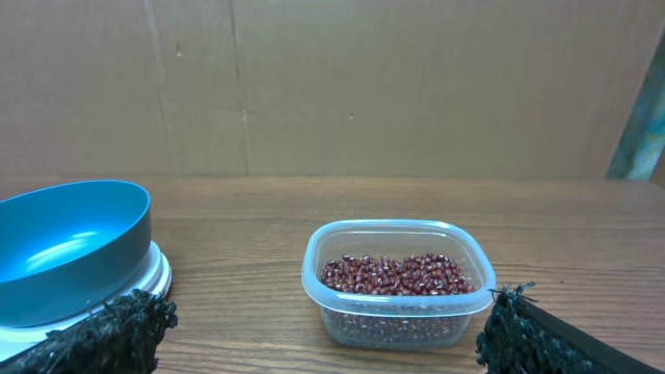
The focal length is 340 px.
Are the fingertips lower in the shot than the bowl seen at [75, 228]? yes
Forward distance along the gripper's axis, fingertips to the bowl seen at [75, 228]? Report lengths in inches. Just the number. 10
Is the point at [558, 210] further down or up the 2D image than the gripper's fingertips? up
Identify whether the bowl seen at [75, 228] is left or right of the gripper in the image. left
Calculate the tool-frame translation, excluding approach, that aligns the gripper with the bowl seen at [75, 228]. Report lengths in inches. left: 11 / down: 5
